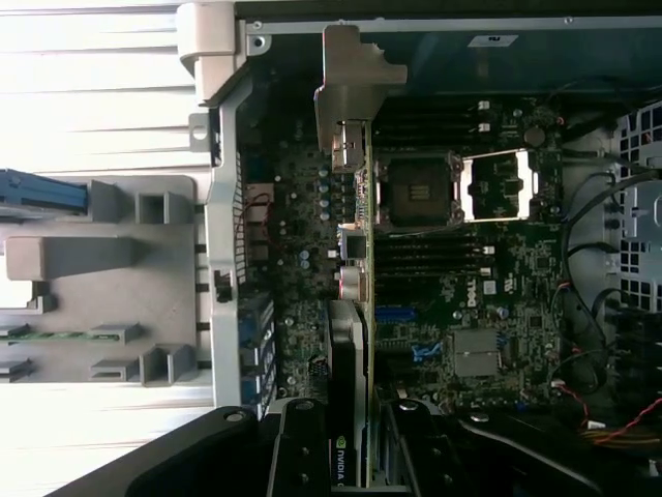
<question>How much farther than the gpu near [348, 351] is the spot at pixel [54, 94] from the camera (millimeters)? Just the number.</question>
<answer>272</answer>
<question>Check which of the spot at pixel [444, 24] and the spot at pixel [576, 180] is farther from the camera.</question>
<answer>spot at pixel [576, 180]</answer>
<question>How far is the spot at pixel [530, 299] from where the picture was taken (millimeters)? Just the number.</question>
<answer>402</answer>
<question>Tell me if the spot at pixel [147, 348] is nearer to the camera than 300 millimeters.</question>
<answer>no</answer>
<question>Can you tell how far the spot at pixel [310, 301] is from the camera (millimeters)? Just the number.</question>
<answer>397</answer>
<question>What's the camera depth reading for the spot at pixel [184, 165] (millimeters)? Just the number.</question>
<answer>410</answer>
